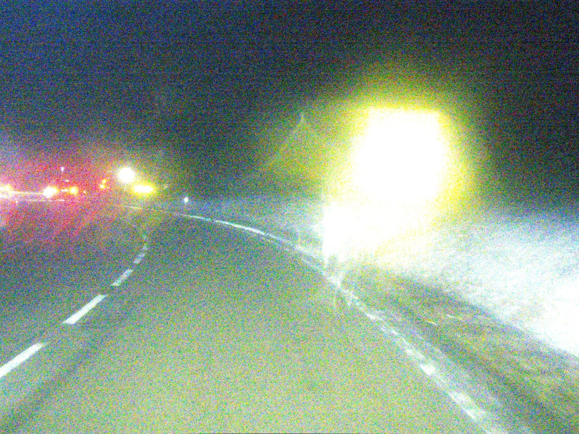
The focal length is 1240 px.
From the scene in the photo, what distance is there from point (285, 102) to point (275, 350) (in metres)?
15.5

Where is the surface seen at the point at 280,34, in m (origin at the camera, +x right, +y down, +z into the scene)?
(-0.20, -3.93, 26.86)

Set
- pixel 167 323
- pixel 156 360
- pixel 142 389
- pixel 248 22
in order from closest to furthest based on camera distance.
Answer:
pixel 142 389, pixel 156 360, pixel 167 323, pixel 248 22

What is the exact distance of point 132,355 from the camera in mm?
11708

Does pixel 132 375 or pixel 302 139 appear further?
pixel 302 139

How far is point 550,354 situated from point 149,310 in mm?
6406

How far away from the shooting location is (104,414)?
8.74 m

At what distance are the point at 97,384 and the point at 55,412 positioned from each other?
1.47 metres

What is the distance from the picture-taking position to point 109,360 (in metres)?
11.3

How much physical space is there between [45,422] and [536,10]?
19130mm

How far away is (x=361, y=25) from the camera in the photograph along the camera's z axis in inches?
1055

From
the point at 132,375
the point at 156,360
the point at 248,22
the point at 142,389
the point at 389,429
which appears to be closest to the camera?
the point at 389,429

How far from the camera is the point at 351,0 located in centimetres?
2687

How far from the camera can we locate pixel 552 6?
25214 mm

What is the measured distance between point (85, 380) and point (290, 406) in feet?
7.29

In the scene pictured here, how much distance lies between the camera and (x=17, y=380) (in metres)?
10.2

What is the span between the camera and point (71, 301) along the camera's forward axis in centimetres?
1686

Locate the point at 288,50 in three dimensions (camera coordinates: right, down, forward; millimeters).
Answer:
(-24, -3589, 26919)

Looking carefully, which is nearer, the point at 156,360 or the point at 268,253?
the point at 156,360

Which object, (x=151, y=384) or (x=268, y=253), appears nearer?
(x=151, y=384)

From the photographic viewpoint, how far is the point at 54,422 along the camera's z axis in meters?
8.27

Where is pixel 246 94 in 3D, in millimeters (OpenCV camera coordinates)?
(-947, -2658, 27033)

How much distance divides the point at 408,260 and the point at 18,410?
1885 cm
